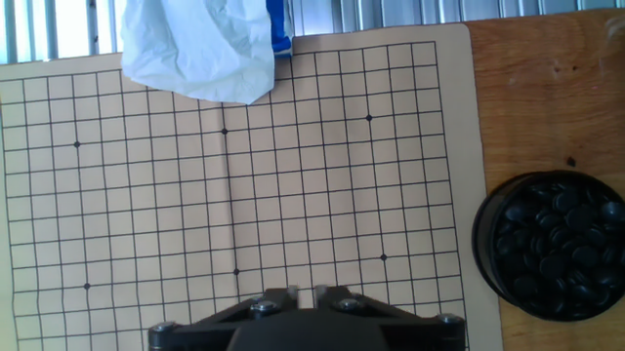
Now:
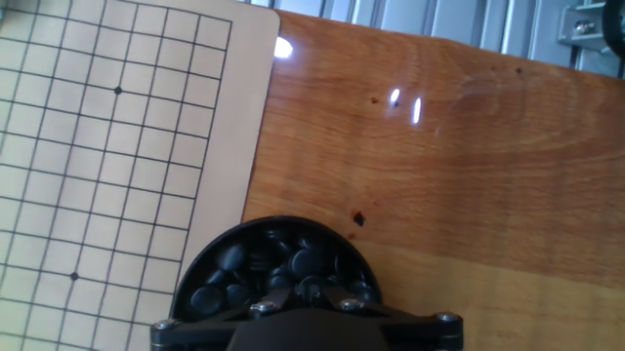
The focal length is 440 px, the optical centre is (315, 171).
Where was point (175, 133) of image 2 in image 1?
[420, 136]
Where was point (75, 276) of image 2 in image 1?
[384, 257]
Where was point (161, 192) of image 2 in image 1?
[425, 182]
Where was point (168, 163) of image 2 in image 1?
[422, 160]
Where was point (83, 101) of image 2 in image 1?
[347, 133]
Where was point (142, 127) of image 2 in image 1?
[395, 139]
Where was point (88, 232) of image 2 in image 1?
[382, 224]
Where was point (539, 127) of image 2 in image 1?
out of view
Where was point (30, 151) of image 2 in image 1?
[324, 178]
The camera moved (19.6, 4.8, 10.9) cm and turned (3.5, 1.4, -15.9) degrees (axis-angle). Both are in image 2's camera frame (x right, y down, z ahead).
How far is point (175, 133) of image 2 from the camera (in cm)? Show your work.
Match in image 1: (420, 136)
Lens distortion: small
With the camera's turn undone = (420, 136) rotated by (-3.5, -1.4, 15.9) degrees = (411, 191)
Disparity in x = 411 - 175 = 236 px
Pixels from centre = 411 - 315 = 96 px
Depth = (focal length * move right - pixels from centre * move ahead) / disparity = (440 * 19.6 - 96 * 10.9) / 236 = (8624 - 1046.4) / 236 = 7577.6 / 236 = 32.1 cm
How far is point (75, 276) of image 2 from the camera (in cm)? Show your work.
Match in image 1: (384, 257)
Lens distortion: small
With the camera's turn undone = (384, 257) rotated by (-3.5, -1.4, 15.9) degrees = (344, 299)
Disparity in x = 344 - 75 = 269 px
Pixels from centre = 344 - 315 = 29 px
Depth = (focal length * move right - pixels from centre * move ahead) / disparity = (440 * 19.6 - 29 * 10.9) / 269 = (8624 - 316.1) / 269 = 8307.9 / 269 = 30.9 cm
